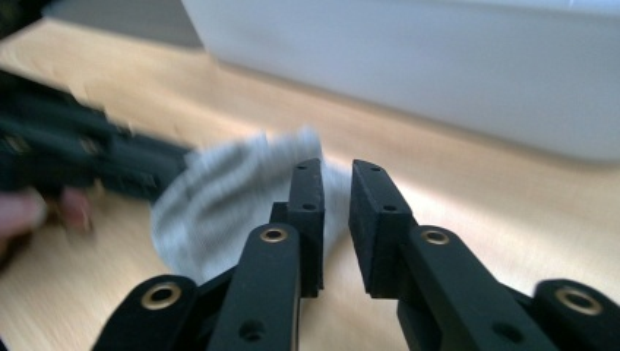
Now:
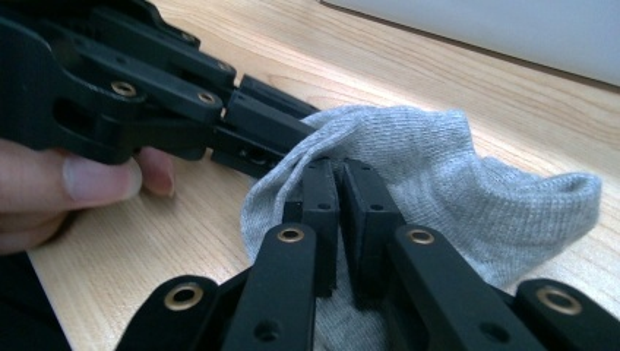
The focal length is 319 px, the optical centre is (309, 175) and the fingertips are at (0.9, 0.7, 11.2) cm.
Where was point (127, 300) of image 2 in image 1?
[59, 314]
